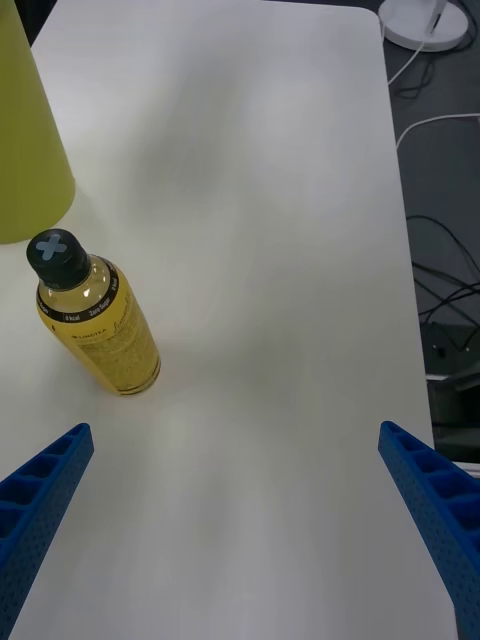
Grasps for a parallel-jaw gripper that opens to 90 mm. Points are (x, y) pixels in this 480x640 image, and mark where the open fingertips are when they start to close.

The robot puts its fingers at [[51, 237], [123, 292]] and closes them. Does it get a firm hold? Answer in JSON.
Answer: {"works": true}

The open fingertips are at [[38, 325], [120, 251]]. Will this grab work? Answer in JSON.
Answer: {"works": true}

